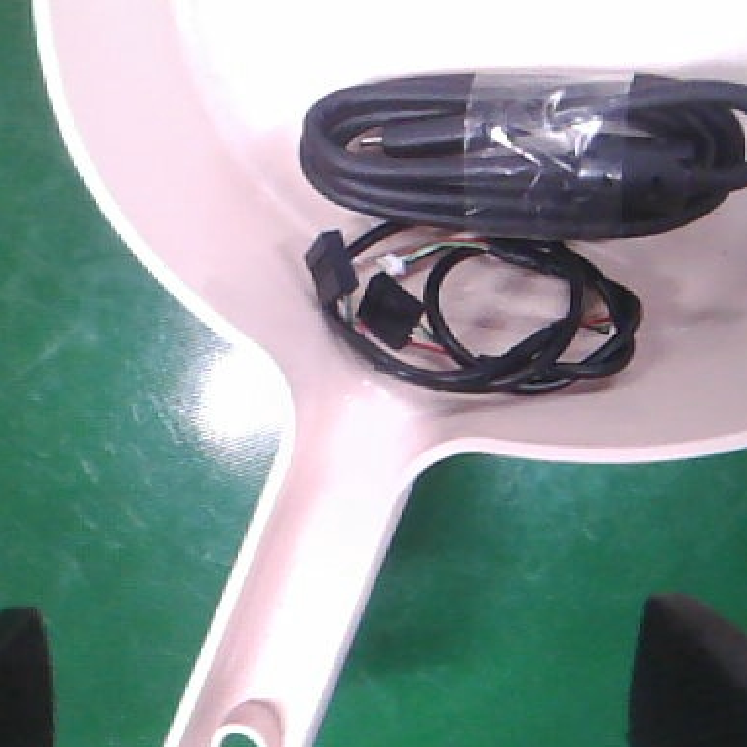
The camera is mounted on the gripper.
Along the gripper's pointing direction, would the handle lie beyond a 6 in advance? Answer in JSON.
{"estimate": false}
